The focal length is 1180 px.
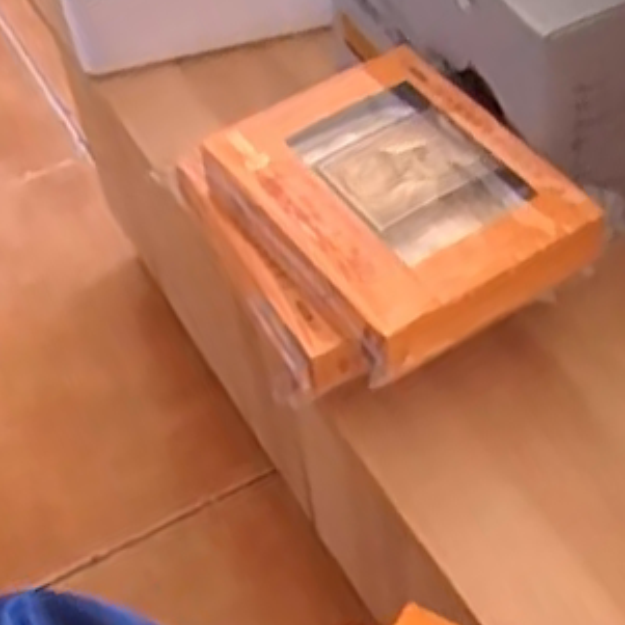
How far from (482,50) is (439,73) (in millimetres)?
57

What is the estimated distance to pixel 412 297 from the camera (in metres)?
0.643

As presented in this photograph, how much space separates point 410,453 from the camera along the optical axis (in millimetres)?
683

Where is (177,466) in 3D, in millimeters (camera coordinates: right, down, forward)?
(-139, 160, 1235)

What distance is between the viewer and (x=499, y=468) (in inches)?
26.75

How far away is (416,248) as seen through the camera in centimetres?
67.1

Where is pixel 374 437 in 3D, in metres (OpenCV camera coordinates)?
(0.037, 0.073, 0.685)

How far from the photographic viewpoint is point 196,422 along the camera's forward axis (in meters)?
1.261

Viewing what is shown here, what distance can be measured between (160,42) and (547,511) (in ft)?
1.667

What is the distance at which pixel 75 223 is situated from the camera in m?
1.450

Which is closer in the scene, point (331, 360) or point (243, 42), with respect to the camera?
point (331, 360)

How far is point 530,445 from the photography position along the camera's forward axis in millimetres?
688

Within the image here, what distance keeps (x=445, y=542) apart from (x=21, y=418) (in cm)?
73.8

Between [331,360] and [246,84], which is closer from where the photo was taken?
[331,360]

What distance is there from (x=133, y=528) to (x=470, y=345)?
1.937 ft

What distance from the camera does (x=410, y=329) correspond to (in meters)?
0.635

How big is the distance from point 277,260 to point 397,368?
11.3 cm

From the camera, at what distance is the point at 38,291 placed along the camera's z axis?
1397mm

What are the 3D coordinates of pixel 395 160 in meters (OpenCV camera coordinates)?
(0.050, -0.091, 0.705)

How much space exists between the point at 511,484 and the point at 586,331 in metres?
0.119
